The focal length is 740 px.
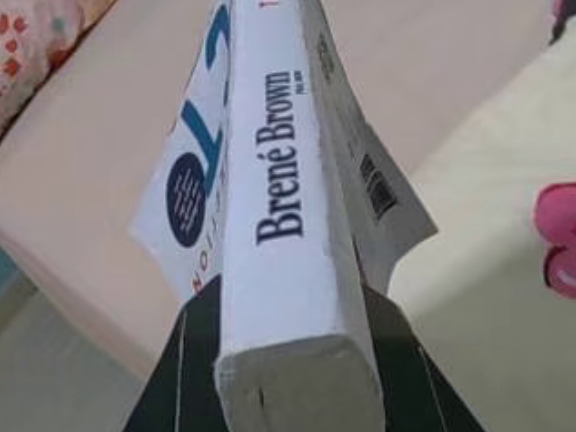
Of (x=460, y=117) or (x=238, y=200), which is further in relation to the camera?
(x=460, y=117)

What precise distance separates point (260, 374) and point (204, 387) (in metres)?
0.01

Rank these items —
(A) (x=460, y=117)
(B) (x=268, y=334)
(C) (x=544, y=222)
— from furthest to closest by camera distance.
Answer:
(A) (x=460, y=117) → (C) (x=544, y=222) → (B) (x=268, y=334)

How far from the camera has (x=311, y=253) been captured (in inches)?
2.70

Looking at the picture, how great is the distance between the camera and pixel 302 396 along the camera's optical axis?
0.06 metres

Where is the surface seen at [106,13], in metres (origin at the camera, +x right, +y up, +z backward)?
(-0.310, 0.345, -1.223)

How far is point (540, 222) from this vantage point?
0.39 m

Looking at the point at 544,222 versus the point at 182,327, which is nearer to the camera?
the point at 182,327

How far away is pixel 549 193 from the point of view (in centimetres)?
39.1

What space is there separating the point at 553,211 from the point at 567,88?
0.281 feet

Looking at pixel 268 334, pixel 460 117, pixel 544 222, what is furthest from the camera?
pixel 460 117

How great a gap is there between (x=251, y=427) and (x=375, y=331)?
0.03m

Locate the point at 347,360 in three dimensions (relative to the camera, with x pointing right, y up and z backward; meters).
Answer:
(0.005, -0.012, -0.062)

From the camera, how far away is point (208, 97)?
0.623 ft

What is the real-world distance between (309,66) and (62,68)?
3.874 feet

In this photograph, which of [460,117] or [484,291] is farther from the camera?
[460,117]

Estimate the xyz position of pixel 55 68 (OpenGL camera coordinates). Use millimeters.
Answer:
(-390, 248, -1198)

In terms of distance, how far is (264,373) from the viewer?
0.06 metres

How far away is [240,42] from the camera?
11.8 cm

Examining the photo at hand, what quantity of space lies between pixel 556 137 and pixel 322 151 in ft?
1.18

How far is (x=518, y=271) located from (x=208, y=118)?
0.24 meters

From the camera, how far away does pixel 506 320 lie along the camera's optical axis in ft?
1.20

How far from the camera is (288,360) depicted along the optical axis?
6.1 cm
